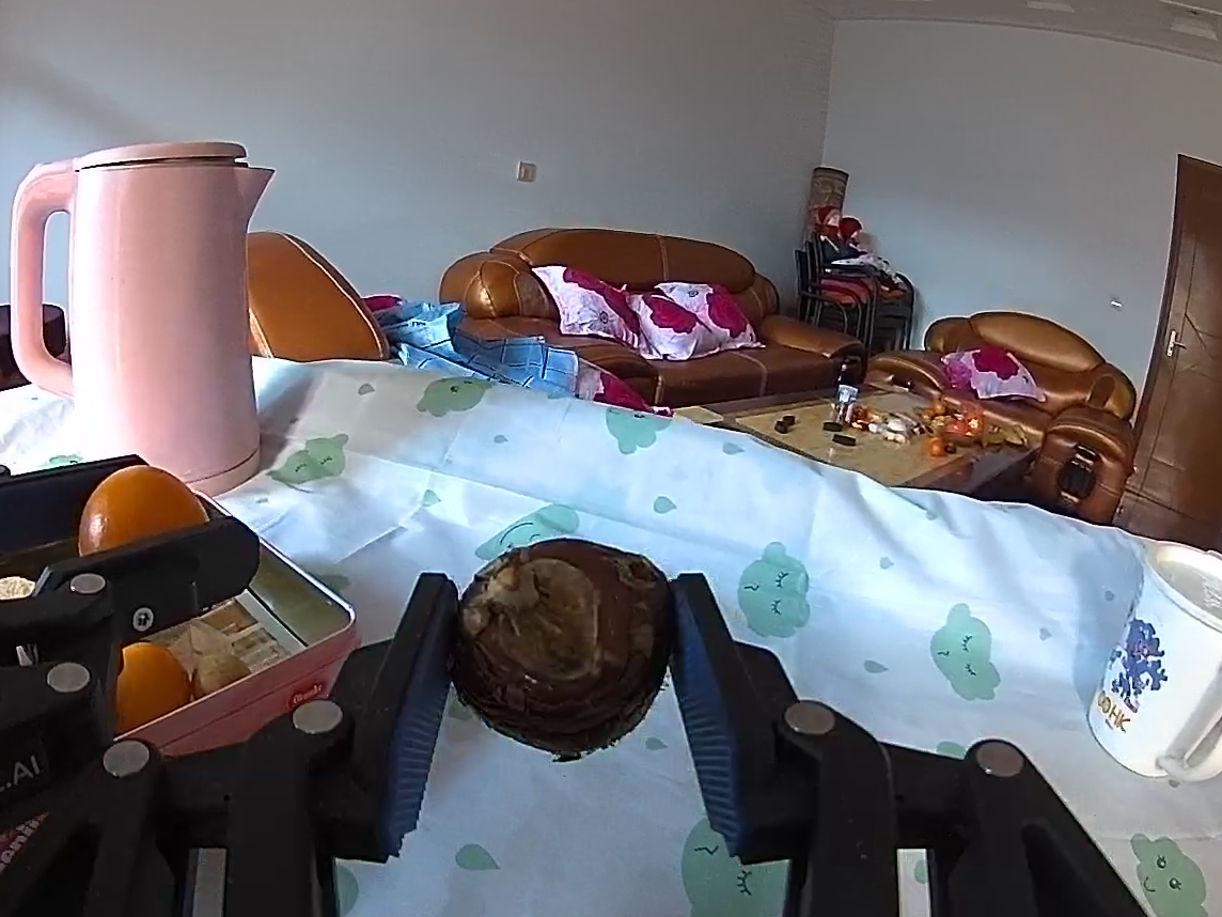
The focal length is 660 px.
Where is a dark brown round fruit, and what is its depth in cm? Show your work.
Position in the image: (563, 659)
Edges: (459, 632), (668, 665)
Span in pixels = sqrt((668 - 459)**2 + (665 - 632)**2) = 212 px
Physical span ~ 3.5 cm
Distance = focal length * physical span / span in pixels = 660 * 3.5 / 212 = 10.9 cm
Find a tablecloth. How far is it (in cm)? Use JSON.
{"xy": [817, 617], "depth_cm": 33.5}
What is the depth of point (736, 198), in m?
3.780
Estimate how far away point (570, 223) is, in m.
3.134
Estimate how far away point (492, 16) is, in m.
2.537
